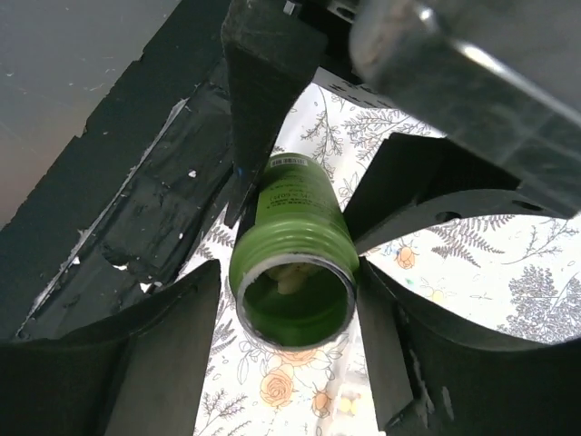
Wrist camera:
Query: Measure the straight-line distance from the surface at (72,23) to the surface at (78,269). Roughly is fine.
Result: ~21 cm
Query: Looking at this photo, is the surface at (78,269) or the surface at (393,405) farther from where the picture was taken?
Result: the surface at (78,269)
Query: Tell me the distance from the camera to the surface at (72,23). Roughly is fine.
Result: ~30 cm
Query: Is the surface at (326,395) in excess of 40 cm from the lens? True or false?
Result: false
